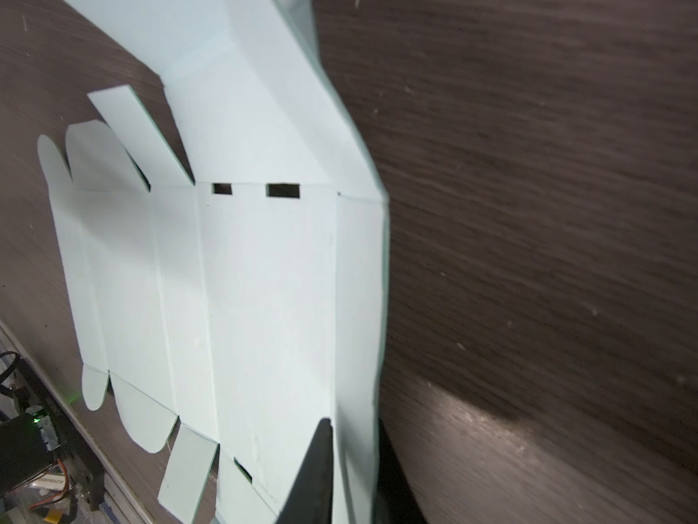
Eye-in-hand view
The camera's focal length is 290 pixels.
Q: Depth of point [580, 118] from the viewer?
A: I'd say 75 mm.
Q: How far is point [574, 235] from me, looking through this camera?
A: The camera is 79 mm from point [574, 235].
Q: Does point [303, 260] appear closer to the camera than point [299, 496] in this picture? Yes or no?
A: No
